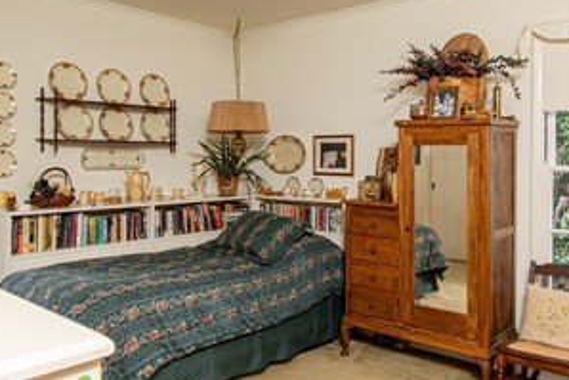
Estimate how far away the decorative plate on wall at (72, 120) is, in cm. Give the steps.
Edges: (56, 122), (93, 122)
True span ≈ 27.5 cm
Span in pixels = 93 − 56 = 37 px
Focal length ≈ 560 px
Distance = focal length × true span ÷ span in pixels = 560 × 27.5 ÷ 37 = 416.2 cm
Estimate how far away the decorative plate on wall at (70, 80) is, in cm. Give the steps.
Edges: (47, 81), (87, 81)
True span ≈ 29.6 cm
Span in pixels = 87 − 47 = 40 px
Distance = focal length × true span ÷ span in pixels = 560 × 29.6 ÷ 40 = 414.4 cm
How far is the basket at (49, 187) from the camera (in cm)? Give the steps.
Edges: (29, 194), (75, 194)
True span ≈ 31.8 cm
Span in pixels = 75 − 29 = 46 px
Distance = focal length × true span ÷ span in pixels = 560 × 31.8 ÷ 46 = 387.1 cm
